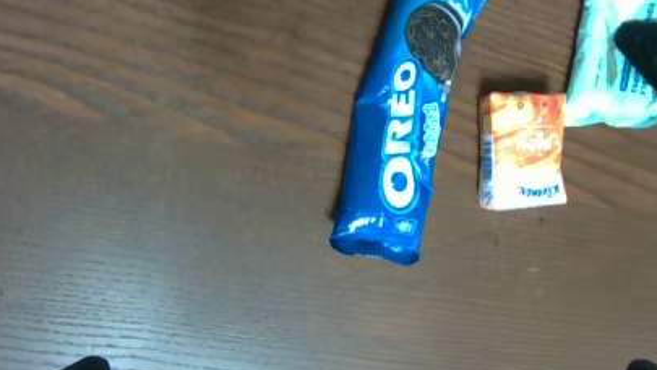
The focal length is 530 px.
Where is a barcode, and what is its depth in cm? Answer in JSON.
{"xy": [485, 138], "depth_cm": 33.8}
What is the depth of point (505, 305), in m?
0.37
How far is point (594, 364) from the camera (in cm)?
40.1
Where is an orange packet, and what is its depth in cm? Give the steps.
Position in the image: (523, 117)
Edges: (522, 93), (522, 206)
Apparent size = 206 - 93 = 113 px
Real size ≈ 7.2 cm
Depth = focal length · real size / apparent size = 530 · 7.2 / 113 = 33.8 cm
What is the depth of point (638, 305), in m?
0.41
